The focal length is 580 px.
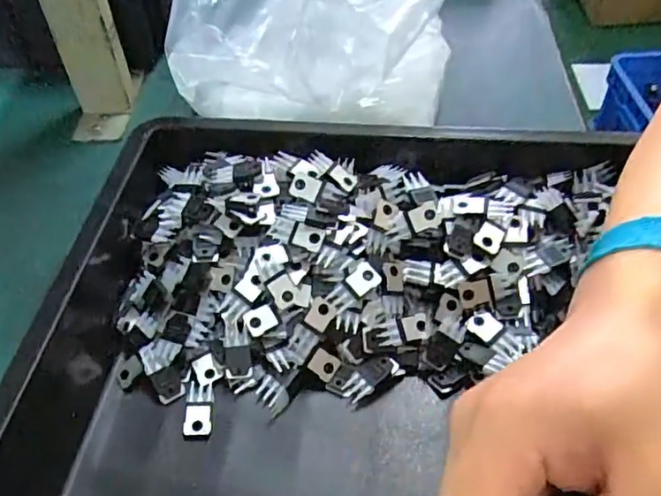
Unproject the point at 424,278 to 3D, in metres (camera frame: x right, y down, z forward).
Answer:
(0.057, 0.019, 0.358)

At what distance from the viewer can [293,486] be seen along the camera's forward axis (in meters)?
0.300

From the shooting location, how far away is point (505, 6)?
687 mm

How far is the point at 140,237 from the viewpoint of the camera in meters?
0.367

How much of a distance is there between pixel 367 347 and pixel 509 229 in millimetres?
114

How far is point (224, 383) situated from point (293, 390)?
0.043 meters

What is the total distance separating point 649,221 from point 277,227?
7.61 inches

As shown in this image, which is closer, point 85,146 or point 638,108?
point 85,146

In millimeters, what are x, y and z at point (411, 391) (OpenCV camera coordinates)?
(48, 86, 343)

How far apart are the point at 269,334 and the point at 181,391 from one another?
6.4 centimetres

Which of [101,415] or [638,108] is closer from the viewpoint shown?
[101,415]

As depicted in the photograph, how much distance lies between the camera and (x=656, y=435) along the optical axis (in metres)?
0.187

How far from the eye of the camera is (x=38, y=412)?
12.63 inches

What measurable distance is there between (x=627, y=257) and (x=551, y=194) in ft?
0.476

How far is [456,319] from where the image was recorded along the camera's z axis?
1.141 ft

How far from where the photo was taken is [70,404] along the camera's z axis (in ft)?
1.083

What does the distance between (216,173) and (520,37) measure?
1.448ft

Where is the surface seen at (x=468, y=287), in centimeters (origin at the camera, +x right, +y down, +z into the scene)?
(8.1, 2.5, 34.8)

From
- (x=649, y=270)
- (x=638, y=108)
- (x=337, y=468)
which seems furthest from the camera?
(x=638, y=108)

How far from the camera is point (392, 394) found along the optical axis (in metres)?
0.341

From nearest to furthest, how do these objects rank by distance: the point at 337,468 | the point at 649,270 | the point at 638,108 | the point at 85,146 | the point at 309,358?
the point at 649,270 < the point at 337,468 < the point at 309,358 < the point at 85,146 < the point at 638,108

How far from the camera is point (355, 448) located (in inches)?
12.33

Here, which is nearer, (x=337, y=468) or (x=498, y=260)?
(x=337, y=468)
